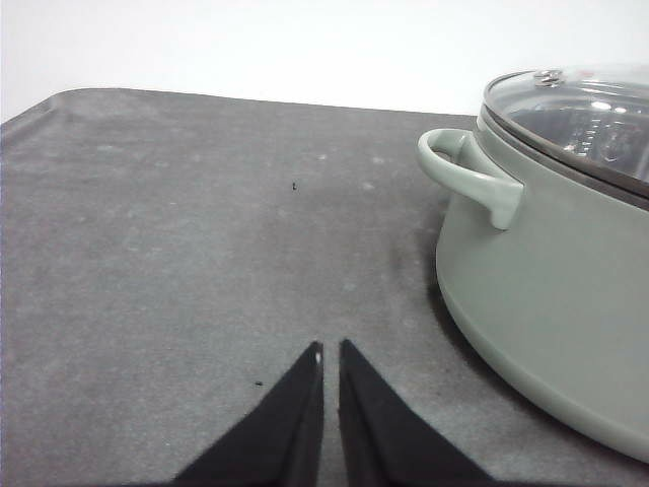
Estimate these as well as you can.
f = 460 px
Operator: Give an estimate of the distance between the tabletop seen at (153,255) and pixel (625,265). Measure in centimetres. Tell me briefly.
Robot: roughly 30.6 cm
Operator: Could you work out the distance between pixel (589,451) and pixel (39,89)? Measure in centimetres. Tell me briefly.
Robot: My estimate is 81.6 cm.
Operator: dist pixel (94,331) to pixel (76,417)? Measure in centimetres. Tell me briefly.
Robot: Just about 6.2 cm.
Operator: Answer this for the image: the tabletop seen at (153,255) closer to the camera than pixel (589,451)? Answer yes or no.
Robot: no
